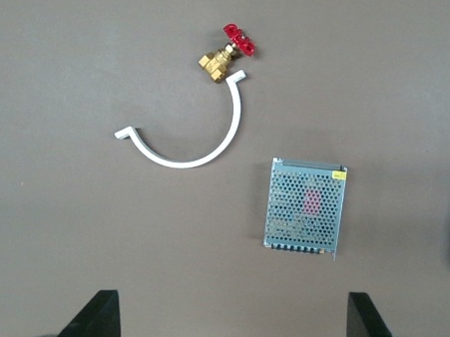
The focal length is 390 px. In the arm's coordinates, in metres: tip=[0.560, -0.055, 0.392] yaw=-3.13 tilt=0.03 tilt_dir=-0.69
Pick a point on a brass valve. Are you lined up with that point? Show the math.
Brass valve: pixel (216, 63)
Where the gripper would land: (256, 190)
Offset right in the picture ~ -0.051 m
Offset up in the picture ~ 0.178 m
Picture right, in the arm's axes = (cos(yaw), sin(yaw)) = (cos(-3.13), sin(-3.13)) = (-1.000, -0.012)
Picture up, in the arm's axes = (-sin(yaw), cos(yaw)) = (0.012, -1.000)
Move = offset right * picture right + offset up * picture up = -0.051 * (-1.000, -0.012) + 0.178 * (0.012, -1.000) = (0.053, -0.177) m
Target = tip + move = (0.560, -0.055) + (0.053, -0.177) = (0.613, -0.232) m
Length of the move = sqrt(0.053**2 + (-0.177)**2) = 0.185 m
Lined up (within 0.02 m)? 0.185 >= 0.02, so no
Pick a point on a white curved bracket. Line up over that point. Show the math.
White curved bracket: pixel (129, 132)
Where the gripper would land: (256, 190)
Offset right in the picture ~ -0.173 m
Offset up in the picture ~ 0.087 m
Picture right, in the arm's axes = (cos(yaw), sin(yaw)) = (cos(-3.13), sin(-3.13)) = (-1.000, -0.012)
Picture up, in the arm's axes = (-sin(yaw), cos(yaw)) = (0.012, -1.000)
Move = offset right * picture right + offset up * picture up = -0.173 * (-1.000, -0.012) + 0.087 * (0.012, -1.000) = (0.174, -0.085) m
Target = tip + move = (0.560, -0.055) + (0.174, -0.085) = (0.734, -0.140) m
Length of the move = sqrt(0.174**2 + (-0.085)**2) = 0.194 m
Lined up already (within 0.02 m)? 0.194 >= 0.02, so no
